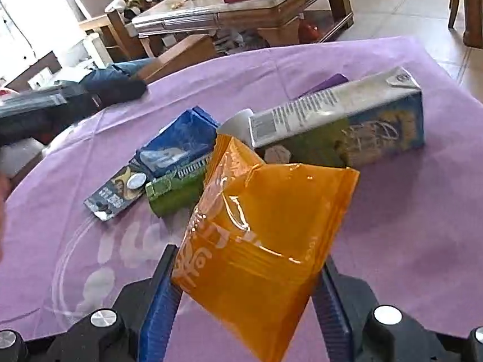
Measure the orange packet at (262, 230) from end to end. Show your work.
True span ~ 5.4 cm
Edges: (229, 329), (285, 164)
Span in the image = sqrt((285 - 229)**2 + (329 - 164)**2) = 174 px
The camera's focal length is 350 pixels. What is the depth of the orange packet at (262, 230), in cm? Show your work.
Distance = focal length * true span / span in the image = 350 * 5.4 / 174 = 10.9 cm
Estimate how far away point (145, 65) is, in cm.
111.1
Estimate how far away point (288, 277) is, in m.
0.092
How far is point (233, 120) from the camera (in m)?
0.259
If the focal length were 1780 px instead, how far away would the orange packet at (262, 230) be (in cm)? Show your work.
Distance = focal length * true span / span in the image = 1780 * 5.4 / 174 = 55.2 cm
